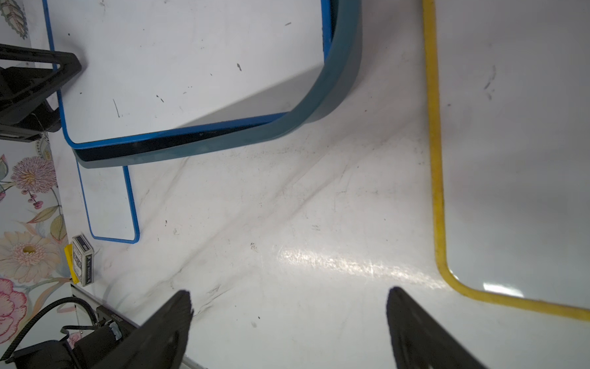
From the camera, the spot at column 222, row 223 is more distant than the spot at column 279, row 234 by 1.5 inches.
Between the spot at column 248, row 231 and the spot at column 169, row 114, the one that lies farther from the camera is the spot at column 248, row 231.
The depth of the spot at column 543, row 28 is 4.4 inches.
